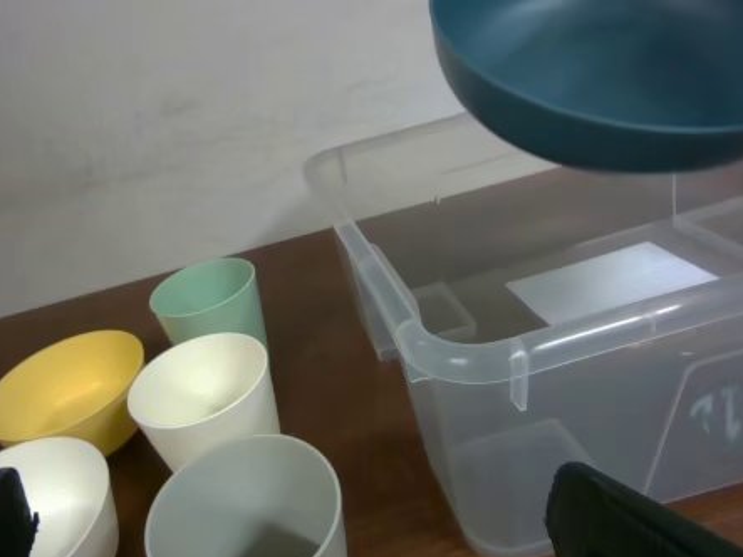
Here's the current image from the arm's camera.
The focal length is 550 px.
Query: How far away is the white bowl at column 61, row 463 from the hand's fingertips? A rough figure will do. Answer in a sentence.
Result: The white bowl at column 61, row 463 lies roughly 28 centimetres from the fingertips.
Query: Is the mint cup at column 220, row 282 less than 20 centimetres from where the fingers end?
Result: no
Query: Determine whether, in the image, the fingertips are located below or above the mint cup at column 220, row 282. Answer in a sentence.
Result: The fingertips appear below the mint cup at column 220, row 282 in the image.
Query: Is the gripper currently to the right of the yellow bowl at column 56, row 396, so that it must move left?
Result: yes
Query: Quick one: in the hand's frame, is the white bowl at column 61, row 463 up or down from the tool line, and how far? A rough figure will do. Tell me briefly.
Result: Go 16 centimetres down.
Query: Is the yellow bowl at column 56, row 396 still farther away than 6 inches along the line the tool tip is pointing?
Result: yes
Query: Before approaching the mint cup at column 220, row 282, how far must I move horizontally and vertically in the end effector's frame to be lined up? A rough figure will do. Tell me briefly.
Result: It's 5 centimetres to the left and 9 centimetres down.
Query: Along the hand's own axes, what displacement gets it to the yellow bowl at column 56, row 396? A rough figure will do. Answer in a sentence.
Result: Shift 19 centimetres to the left, 18 centimetres down and 28 centimetres forward.
